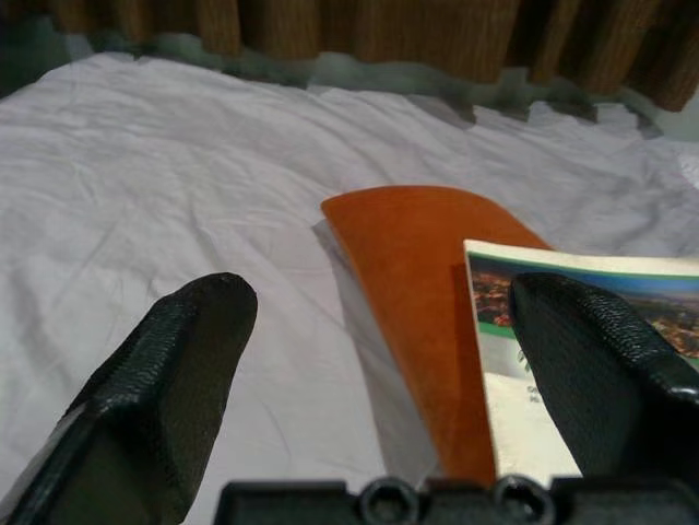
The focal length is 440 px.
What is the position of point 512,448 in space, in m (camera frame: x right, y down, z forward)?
(0.084, 0.099, 0.229)

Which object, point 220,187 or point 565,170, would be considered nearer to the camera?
point 220,187

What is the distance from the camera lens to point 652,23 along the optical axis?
2.694 ft

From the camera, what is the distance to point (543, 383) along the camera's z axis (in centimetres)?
9.0

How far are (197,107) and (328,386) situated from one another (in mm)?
640

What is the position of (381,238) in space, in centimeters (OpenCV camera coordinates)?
(3.1, -1.8, 43.8)

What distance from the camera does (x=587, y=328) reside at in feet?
0.238

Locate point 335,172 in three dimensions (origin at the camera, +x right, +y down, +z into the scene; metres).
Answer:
(-0.023, -0.134, 0.700)

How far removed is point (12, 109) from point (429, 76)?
77.2cm

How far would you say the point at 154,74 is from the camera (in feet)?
2.928

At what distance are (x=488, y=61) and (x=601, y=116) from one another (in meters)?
0.300

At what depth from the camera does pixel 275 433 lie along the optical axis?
1.163ft

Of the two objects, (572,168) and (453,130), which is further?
(453,130)

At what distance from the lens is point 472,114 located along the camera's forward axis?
910 mm

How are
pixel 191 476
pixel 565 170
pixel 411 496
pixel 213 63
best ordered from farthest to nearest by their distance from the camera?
pixel 213 63 → pixel 565 170 → pixel 191 476 → pixel 411 496

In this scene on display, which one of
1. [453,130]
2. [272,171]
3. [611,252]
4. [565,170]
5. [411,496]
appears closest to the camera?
[411,496]

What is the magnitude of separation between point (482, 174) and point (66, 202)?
24.18 inches

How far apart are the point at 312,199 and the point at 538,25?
570mm

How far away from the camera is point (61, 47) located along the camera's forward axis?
3.138 feet

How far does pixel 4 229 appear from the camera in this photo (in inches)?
19.90

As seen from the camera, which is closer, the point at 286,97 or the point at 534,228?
the point at 534,228

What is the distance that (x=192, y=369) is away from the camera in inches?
2.72

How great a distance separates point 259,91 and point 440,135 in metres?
0.377
